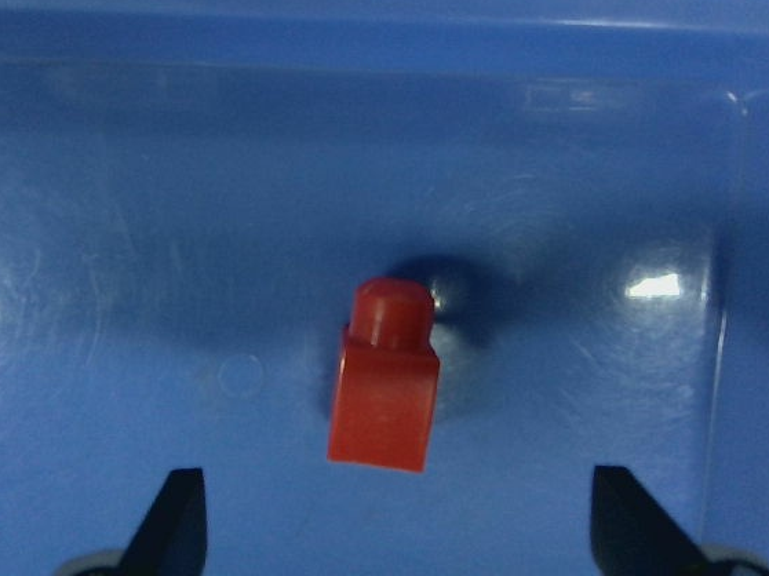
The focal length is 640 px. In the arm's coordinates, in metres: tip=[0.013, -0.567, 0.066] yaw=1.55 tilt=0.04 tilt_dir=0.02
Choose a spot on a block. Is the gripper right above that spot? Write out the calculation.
Block: pixel (383, 382)
Going straight down, the gripper lands at: (393, 425)
Gap right in the picture ≈ -0.003 m
Gap up in the picture ≈ 0.013 m
Picture right, in the arm's axes = (cos(yaw), sin(yaw)) = (cos(1.55), sin(1.55)) = (0.021, 1.000)
Picture up, in the arm's axes = (-sin(yaw), cos(yaw)) = (-1.000, 0.021)
Move = gap right × picture right + gap up × picture up = -0.003 × (0.021, 1.000) + 0.013 × (-1.000, 0.021) = (-0.013, -0.003) m
Goal = tip + move = (0.013, -0.567) + (-0.013, -0.003) = (0.000, -0.570) m
Length of the move = √((-0.013)² + (-0.003)²) = 0.013 m
Lined up (within 0.02 m)? 0.013 < 0.02, so yes
